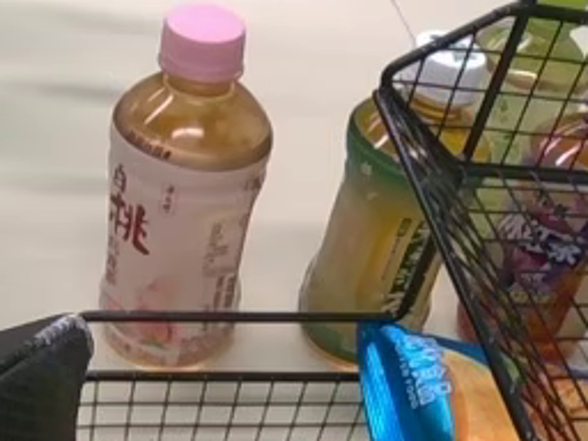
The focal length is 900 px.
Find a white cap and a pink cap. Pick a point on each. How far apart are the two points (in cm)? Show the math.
White cap: at (455, 72), depth ≈ 32.5 cm
Pink cap: at (200, 31), depth ≈ 30.9 cm
Gap in the image plane ≈ 9.1 cm
Depth gap = 32.5 − 30.9 = 1.6 cm
Distance = √(gap in the image plane² + depth gap²) = √(9.1² + 1.6²) = 9.2 cm
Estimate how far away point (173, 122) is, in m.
0.315
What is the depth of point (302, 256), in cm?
43.9
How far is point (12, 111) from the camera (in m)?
0.482
